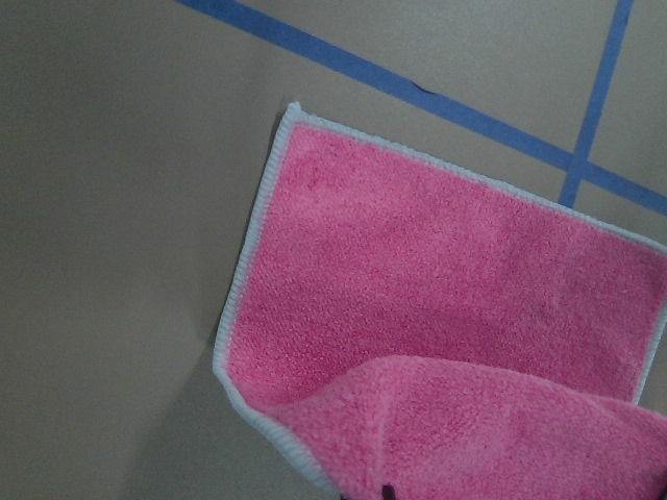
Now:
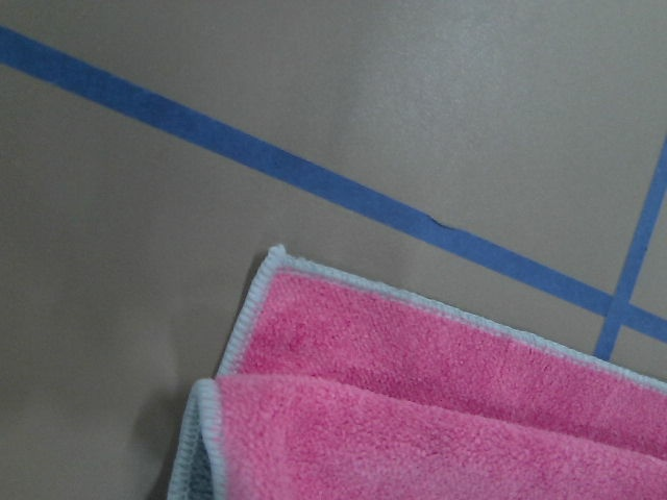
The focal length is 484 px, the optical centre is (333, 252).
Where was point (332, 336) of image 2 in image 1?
[341, 179]
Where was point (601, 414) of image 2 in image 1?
[567, 251]
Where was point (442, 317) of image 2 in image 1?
[429, 165]
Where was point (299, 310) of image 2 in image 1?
[314, 157]
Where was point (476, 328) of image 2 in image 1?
[457, 176]
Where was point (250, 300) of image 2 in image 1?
[276, 148]
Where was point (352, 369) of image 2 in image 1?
[358, 204]
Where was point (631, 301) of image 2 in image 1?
[589, 159]
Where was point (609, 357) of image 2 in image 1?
[572, 206]
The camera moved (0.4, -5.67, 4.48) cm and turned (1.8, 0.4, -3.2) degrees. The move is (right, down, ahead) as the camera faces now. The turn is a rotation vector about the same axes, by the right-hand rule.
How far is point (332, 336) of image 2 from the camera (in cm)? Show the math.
Match in image 1: (341, 179)
Lens distortion: small
With the camera's turn undone = (341, 179) rotated by (-1.8, -0.4, 3.2) degrees = (341, 195)
Disparity in y = 195 − 336 = -141 px
Pixels from centre = 195 − 252 = -57 px
Depth = (focal length × move down − pixels from centre × move ahead) ÷ disparity = (484 × (-5.67) − (-57) × 4.48) ÷ (-141) = (-2744.28 − (-255.36)) ÷ (-141) = -2488.92 ÷ (-141) = 17.7 cm
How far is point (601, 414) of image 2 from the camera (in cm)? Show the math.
Match in image 1: (567, 251)
Lens distortion: small
With the camera's turn undone = (567, 251) rotated by (-1.8, -0.4, 3.2) degrees = (562, 279)
Disparity in y = 279 − 414 = -135 px
Pixels from centre = 279 − 252 = 27 px
Depth = (focal length × move down − pixels from centre × move ahead) ÷ disparity = (484 × (-5.67) − 27 × 4.48) ÷ (-135) = (-2744.28 − 120.96) ÷ (-135) = -2865.24 ÷ (-135) = 21.2 cm
